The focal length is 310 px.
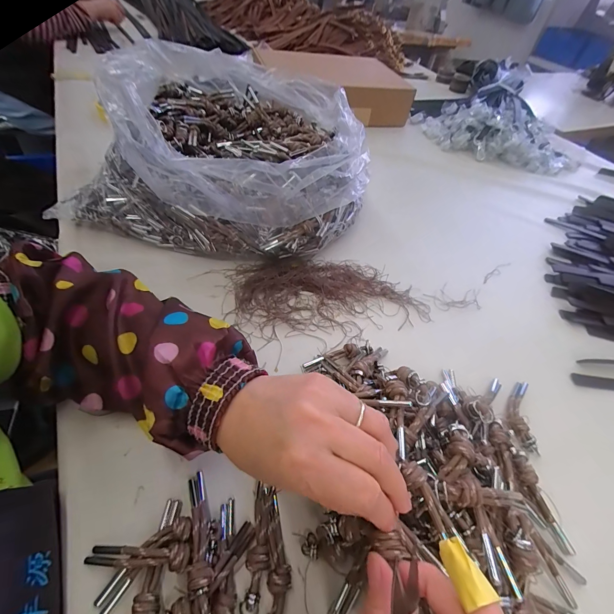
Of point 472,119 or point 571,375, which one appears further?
point 472,119

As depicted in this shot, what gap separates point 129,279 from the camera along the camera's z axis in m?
0.28

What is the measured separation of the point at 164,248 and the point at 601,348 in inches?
23.47

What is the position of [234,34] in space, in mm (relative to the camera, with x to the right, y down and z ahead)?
(-310, -1161, 1331)

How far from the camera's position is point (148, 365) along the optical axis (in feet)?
0.68

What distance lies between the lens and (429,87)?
1170 mm

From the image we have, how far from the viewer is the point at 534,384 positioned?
1.192ft

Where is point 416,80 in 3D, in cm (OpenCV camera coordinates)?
(41.6, -85.8, 118.8)

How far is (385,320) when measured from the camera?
397 mm

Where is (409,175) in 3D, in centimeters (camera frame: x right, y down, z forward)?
(20.5, -26.3, 62.7)

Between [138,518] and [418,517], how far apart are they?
0.681ft

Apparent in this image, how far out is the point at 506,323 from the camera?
42.3 centimetres

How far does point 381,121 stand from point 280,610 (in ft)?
3.06

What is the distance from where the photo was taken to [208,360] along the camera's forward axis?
218mm

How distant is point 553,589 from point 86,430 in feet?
1.31

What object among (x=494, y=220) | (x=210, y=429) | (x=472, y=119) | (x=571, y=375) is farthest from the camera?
(x=472, y=119)

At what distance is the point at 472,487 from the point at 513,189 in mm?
671

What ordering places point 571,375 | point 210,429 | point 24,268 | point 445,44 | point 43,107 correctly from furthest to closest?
point 445,44 > point 43,107 > point 571,375 > point 24,268 > point 210,429

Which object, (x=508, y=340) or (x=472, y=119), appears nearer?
(x=508, y=340)

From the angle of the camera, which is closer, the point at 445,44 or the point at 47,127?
the point at 47,127

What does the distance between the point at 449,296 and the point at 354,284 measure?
139 mm

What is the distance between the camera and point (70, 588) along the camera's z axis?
20.5 centimetres

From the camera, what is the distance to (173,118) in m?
0.43
